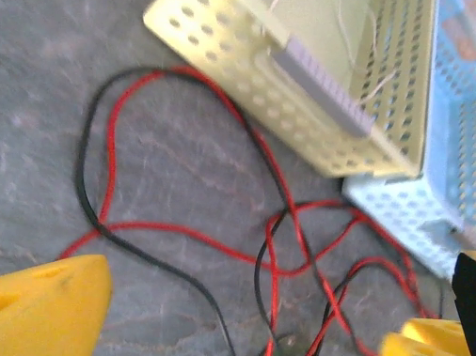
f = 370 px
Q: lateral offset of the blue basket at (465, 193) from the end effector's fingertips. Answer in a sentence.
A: The lateral offset of the blue basket at (465, 193) from the gripper fingertips is 22.6 cm right.
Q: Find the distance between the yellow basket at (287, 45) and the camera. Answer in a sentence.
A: The distance between the lens and the yellow basket at (287, 45) is 18.9 cm.
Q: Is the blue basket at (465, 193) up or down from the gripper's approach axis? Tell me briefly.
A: The gripper should go down.
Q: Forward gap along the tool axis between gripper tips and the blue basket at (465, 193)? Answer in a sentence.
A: The gripper's remaining advance to be level with the blue basket at (465, 193) is 30.9 cm.
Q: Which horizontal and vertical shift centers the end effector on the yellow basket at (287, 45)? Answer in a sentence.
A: Aligning the claw with the yellow basket at (287, 45) in the end effector's frame takes 0.3 cm right and 3.1 cm up.
